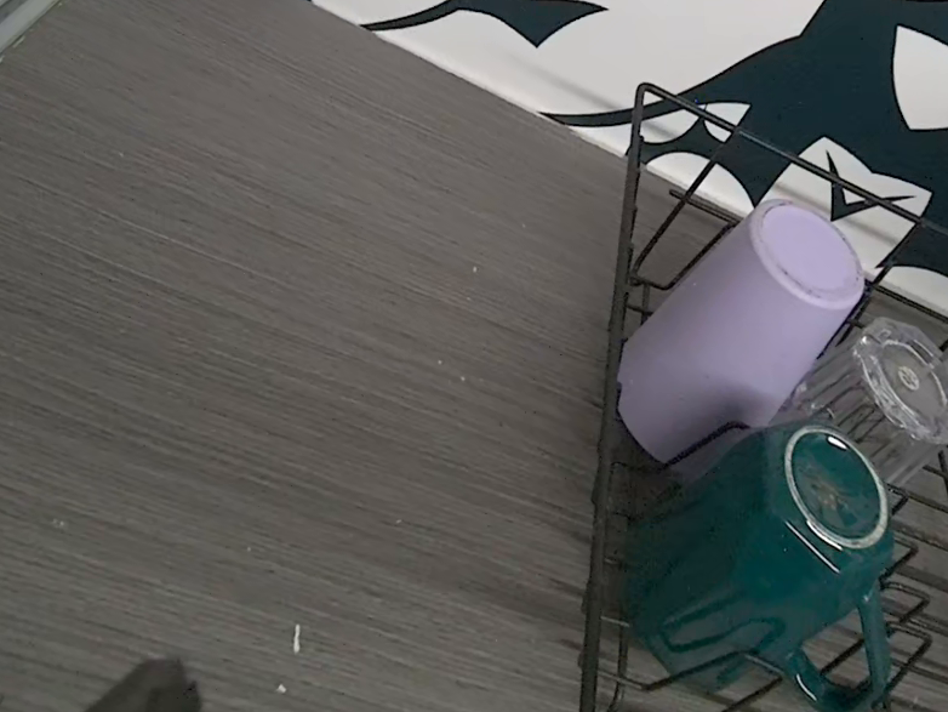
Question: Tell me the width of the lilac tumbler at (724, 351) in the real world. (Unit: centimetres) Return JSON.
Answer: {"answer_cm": 7.1}

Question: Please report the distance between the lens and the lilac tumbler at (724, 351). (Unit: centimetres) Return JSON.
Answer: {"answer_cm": 38.5}

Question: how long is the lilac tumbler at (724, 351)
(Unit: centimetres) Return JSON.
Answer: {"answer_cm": 14.4}

